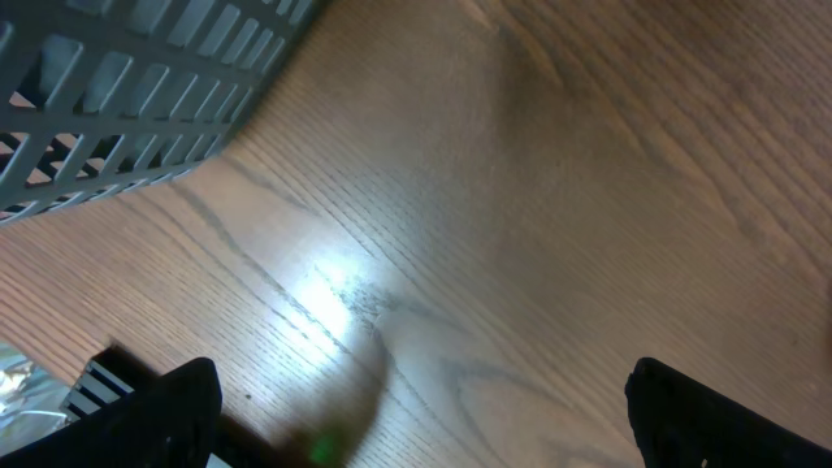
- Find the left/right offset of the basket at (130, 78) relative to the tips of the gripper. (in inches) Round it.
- 4 inches to the left.
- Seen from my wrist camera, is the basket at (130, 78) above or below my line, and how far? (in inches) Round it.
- 2 inches up.
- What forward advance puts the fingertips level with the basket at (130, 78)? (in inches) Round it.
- Approx. 4 inches.
